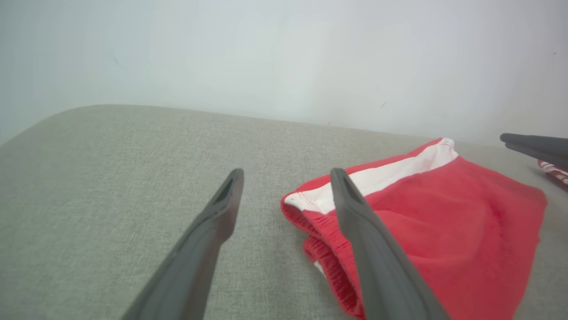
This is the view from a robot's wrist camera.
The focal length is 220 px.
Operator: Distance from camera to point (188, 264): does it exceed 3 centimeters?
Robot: Yes
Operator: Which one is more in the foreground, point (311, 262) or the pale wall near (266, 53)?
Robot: Point (311, 262), by the look of it.
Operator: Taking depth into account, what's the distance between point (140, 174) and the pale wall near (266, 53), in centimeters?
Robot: Approximately 34.0 centimeters.
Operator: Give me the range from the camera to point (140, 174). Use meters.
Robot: About 0.212 meters from the camera.
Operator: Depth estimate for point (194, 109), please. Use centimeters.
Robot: 48.4 centimeters from the camera.
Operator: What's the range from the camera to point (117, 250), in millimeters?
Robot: About 154 millimeters.
